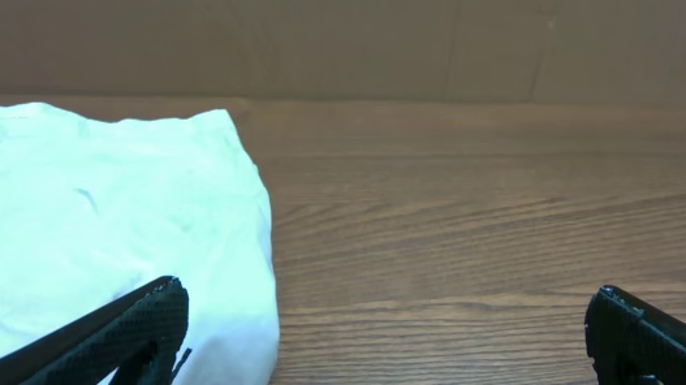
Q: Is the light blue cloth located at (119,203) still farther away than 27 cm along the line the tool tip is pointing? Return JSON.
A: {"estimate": false}
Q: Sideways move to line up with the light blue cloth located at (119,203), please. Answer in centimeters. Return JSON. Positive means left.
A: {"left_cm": 16.8}
